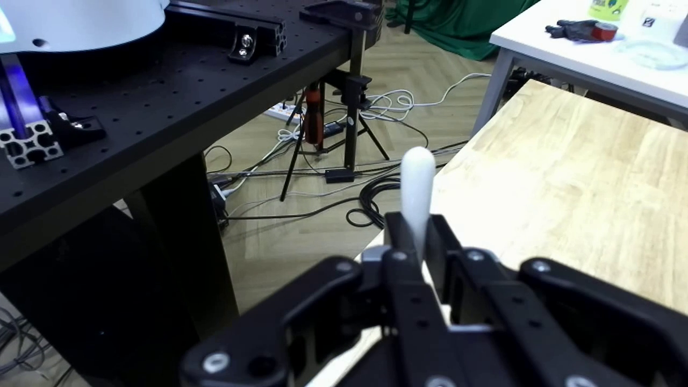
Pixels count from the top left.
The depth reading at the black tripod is 53.3 cm.
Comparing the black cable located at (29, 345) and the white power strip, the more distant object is the white power strip.
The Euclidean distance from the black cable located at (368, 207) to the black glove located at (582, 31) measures 85.4 cm.
